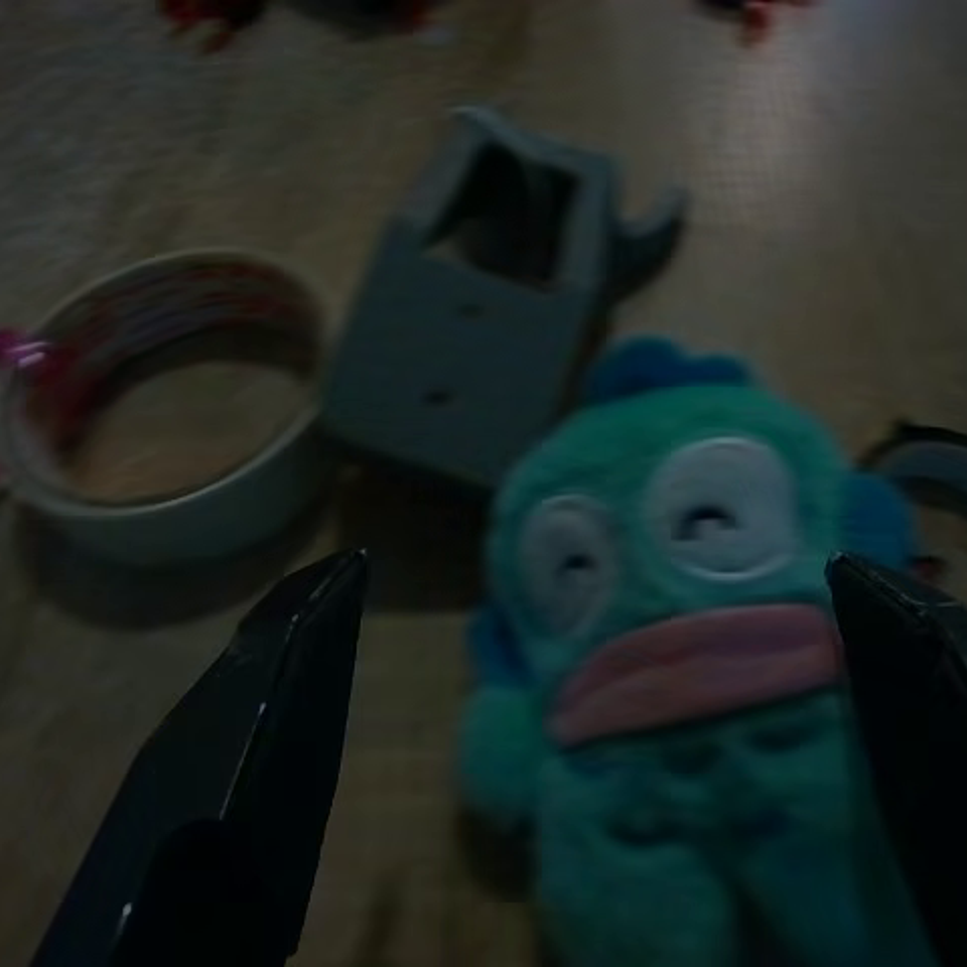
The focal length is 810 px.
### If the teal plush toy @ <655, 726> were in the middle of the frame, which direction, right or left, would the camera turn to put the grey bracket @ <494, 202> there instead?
left

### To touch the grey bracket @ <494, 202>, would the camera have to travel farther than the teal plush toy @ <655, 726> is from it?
yes

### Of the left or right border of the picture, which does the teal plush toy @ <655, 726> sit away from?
left

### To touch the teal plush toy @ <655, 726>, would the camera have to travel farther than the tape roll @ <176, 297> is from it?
no

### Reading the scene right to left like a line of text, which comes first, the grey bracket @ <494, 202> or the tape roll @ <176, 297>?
the grey bracket

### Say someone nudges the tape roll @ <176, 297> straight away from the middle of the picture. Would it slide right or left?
left

